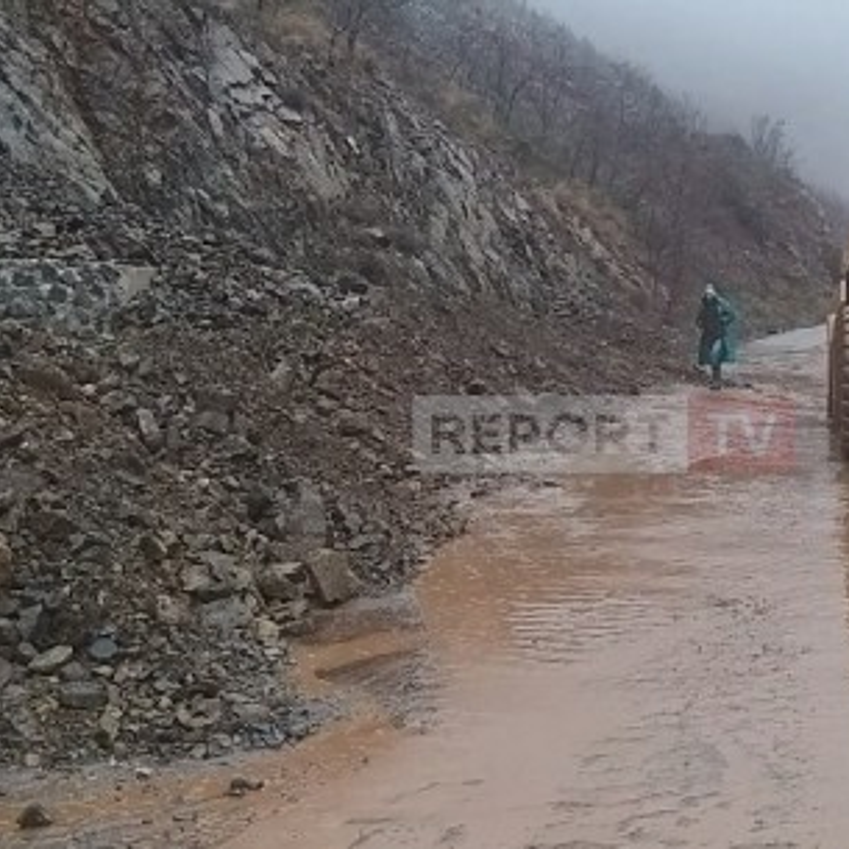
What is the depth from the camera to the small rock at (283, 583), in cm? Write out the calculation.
Edge pixels: (256, 579), (305, 579)
Actual size across the line of sight ≈ 26.6 cm
Apparent size = 305 - 256 = 49 px
Focal length ≈ 1470 px
Depth = focal length * actual size / apparent size = 1470 * 26.6 / 49 = 798.0 cm
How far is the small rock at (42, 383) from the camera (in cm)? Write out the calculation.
Edge pixels: (11, 365), (82, 396)
Actual size across the line of sight ≈ 45.5 cm
Apparent size = sqrt((82 - 11)^2 + (396 - 365)^2) = 77 px
Depth = focal length * actual size / apparent size = 1470 * 45.5 / 77 = 868.6 cm
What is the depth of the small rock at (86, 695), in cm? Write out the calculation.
Edge pixels: (58, 695), (108, 695)
Actual size across the line of sight ≈ 20.1 cm
Apparent size = 108 - 58 = 50 px
Depth = focal length * actual size / apparent size = 1470 * 20.1 / 50 = 590.9 cm
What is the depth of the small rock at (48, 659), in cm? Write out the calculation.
Edge pixels: (31, 671), (73, 648)
Actual size across the line of sight ≈ 19.8 cm
Apparent size = sqrt((73 - 31)^2 + (671 - 648)^2) = 48 px
Depth = focal length * actual size / apparent size = 1470 * 19.8 / 48 = 606.4 cm
